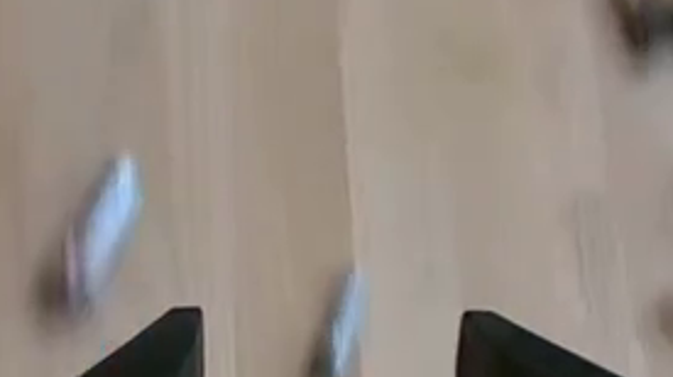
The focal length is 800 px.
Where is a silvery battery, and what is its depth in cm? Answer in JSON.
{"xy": [96, 241], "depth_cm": 24.7}
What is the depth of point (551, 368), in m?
0.085
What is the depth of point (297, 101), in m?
0.302
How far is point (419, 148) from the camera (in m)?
0.320
